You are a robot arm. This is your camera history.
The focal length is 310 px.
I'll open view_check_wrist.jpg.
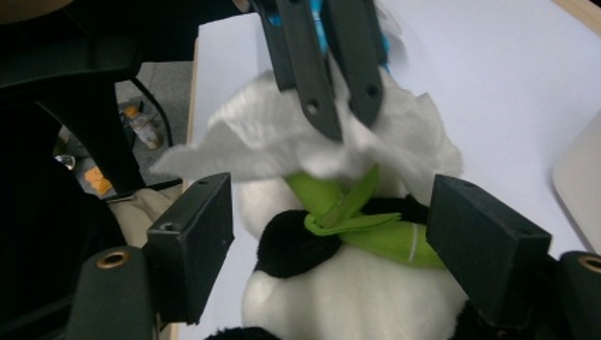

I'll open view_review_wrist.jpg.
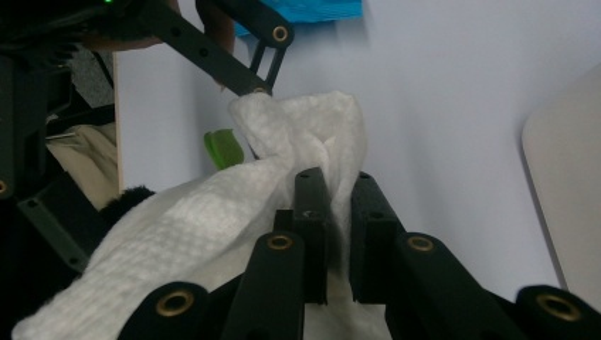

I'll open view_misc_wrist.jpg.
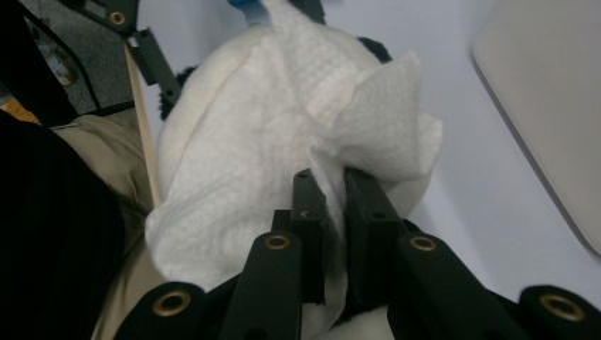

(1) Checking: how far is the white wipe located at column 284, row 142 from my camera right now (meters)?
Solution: 0.114 m
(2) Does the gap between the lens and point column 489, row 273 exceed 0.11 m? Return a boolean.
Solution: true
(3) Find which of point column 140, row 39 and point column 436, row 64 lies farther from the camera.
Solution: point column 436, row 64
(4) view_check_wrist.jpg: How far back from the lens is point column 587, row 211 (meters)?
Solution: 0.224 m
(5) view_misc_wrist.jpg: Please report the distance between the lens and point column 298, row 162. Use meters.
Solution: 0.113 m
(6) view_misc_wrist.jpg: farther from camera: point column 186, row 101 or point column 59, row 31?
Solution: point column 59, row 31
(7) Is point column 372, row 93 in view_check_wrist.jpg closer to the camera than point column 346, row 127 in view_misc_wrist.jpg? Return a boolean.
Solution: false
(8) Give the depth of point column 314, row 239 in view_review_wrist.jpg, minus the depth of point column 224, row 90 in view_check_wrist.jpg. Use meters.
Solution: -0.304 m
